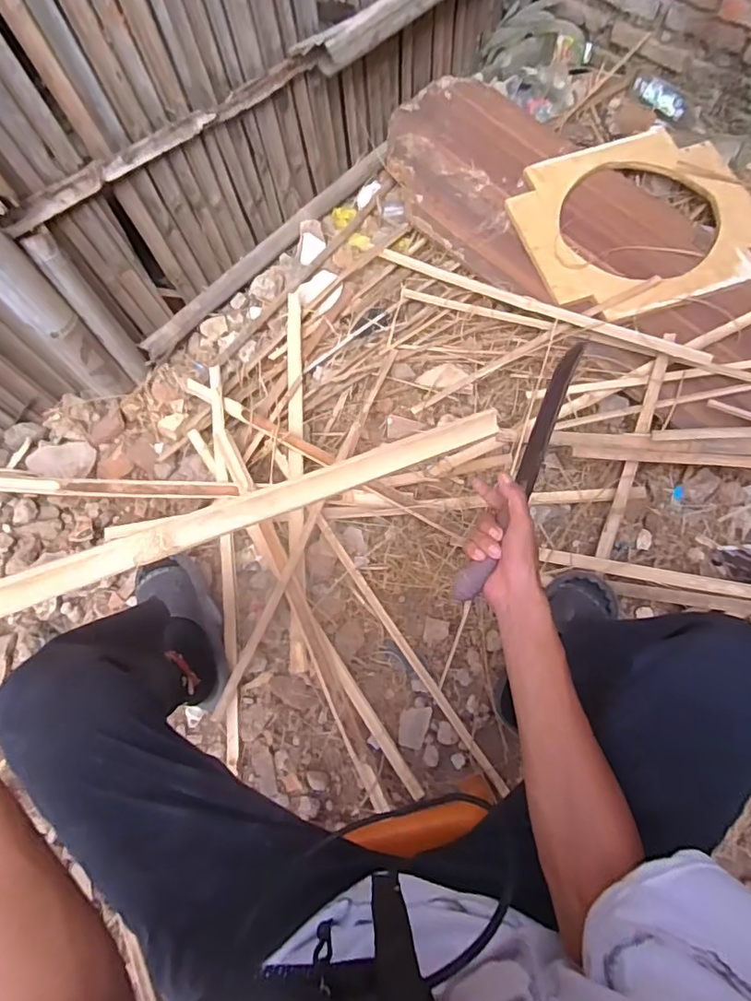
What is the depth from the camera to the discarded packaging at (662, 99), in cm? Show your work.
Edge pixels: (636, 79), (683, 115)
Real span across the line of sight ≈ 15.2 cm
Span in the image = sqrt((683 - 636)^2 + (115 - 79)^2) = 59 px
Focal length ≈ 540 px
Distance from the camera = focal length * real span / span in the image = 540 * 15.2 / 59 = 139.1 cm
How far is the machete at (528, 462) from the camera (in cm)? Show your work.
Edge pixels: (584, 342), (463, 601)
Real span across the line of sight ≈ 34.9 cm
Span in the image = sqrt((584 - 463)^2 + (601 - 342)^2) = 286 px
Distance from the camera = focal length * real span / span in the image = 540 * 34.9 / 286 = 65.9 cm
